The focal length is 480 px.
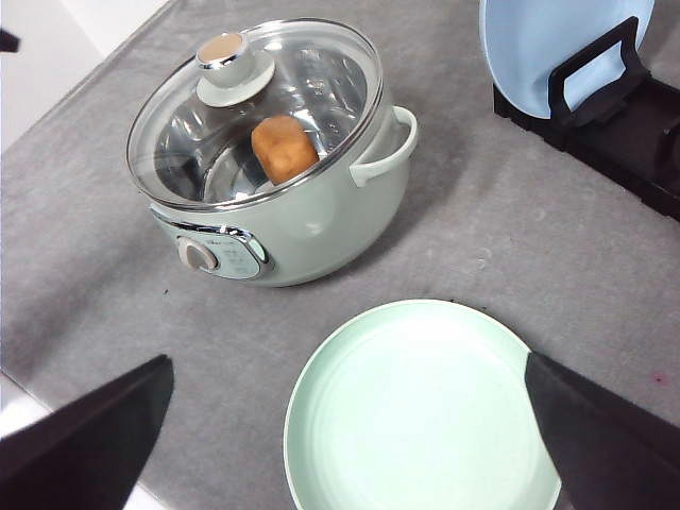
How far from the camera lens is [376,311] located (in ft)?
1.332

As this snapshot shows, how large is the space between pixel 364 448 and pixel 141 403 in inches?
11.52

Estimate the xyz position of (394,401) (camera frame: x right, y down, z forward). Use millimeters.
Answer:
(36, 116, 379)

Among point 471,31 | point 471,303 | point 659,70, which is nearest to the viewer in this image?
point 471,303

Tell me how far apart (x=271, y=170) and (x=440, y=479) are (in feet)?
0.979

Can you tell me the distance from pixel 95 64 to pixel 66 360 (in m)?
0.601

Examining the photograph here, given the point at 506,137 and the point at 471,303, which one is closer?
the point at 471,303

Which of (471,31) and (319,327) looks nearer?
(319,327)

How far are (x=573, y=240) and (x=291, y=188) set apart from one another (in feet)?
0.819

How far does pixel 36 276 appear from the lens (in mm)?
588

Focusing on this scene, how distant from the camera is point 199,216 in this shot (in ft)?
1.235

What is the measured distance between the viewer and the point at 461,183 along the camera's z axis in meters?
0.491

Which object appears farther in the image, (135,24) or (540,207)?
(135,24)

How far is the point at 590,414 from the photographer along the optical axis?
0.306ft

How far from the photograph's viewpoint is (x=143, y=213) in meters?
0.600

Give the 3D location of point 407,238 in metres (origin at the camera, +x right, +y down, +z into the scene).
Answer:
(0.057, -0.015, 0.471)

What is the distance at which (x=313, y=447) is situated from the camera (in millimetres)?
373

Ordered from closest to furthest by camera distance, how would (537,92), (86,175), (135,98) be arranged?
(537,92), (86,175), (135,98)

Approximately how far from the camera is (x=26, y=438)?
0.082 m

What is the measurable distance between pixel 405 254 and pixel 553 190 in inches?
5.96

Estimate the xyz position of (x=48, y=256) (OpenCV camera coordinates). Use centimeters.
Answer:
(-37.5, 0.4, 60.2)

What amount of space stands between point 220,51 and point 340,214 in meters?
0.159

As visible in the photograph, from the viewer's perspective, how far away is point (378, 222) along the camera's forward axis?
1.418 feet
